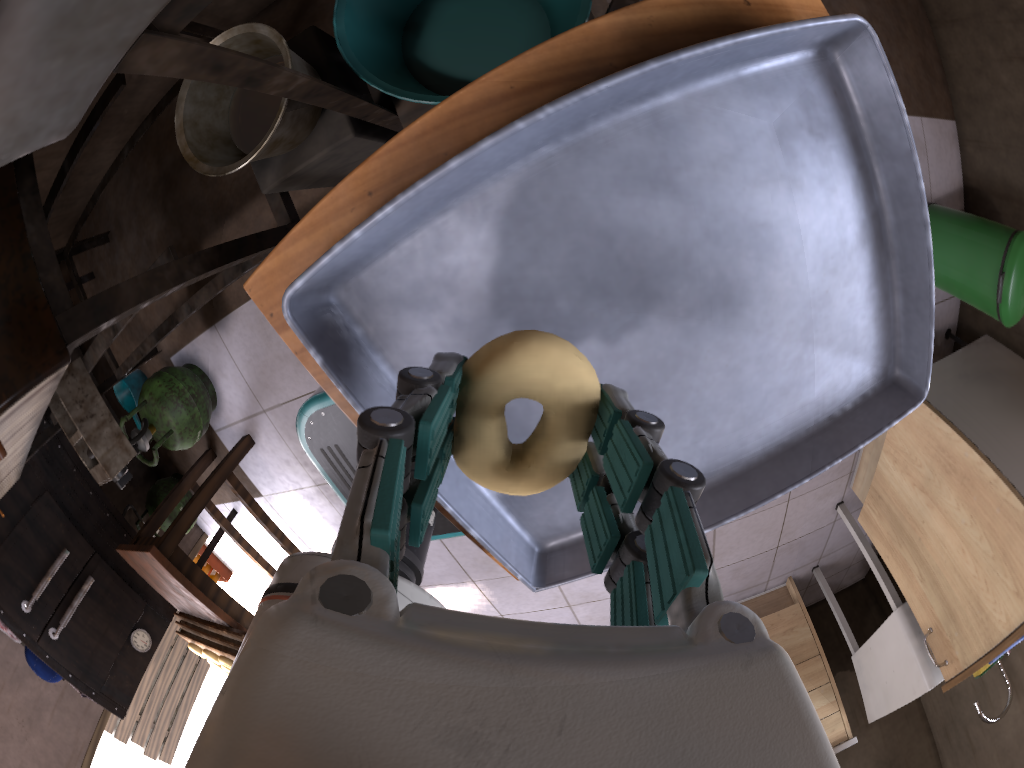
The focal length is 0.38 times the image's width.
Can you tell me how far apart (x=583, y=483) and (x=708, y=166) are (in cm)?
18.9

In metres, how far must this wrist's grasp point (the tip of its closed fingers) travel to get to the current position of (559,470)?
0.022

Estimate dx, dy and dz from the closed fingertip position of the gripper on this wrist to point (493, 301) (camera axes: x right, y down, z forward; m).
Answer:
(-0.015, -0.072, 0.080)

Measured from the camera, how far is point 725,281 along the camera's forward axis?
212 millimetres

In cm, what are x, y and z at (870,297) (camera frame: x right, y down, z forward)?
(27.9, -6.7, 20.3)

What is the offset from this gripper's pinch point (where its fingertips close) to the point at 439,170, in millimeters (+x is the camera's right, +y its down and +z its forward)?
(-37, -121, 11)

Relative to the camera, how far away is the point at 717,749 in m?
0.027

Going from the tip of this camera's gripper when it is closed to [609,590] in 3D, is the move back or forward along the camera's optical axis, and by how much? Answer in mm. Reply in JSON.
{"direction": "back", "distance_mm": 36}

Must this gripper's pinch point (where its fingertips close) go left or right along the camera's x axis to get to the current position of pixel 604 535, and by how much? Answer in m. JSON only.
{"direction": "right", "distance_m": 0.026}

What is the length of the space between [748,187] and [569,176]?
11.2 centimetres

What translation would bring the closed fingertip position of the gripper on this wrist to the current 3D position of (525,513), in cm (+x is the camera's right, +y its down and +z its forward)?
(0.8, 8.7, 16.8)

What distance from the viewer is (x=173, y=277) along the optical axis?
297mm

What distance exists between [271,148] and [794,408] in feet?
1.933

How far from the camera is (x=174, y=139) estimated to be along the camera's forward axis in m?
0.586

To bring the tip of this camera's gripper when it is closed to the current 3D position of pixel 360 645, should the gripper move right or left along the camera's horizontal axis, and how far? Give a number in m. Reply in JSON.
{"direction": "left", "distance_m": 0.022}

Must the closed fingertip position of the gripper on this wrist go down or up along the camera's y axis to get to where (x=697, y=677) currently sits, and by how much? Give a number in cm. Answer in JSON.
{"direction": "down", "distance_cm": 1.8}

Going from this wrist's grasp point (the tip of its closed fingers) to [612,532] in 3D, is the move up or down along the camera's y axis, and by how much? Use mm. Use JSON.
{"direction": "down", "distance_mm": 24}

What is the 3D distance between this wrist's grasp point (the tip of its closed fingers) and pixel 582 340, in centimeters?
11.0

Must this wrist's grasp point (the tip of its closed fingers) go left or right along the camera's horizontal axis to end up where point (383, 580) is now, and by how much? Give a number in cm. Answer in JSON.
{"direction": "left", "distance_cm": 2.2}

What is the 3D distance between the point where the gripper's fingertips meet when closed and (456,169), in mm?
128
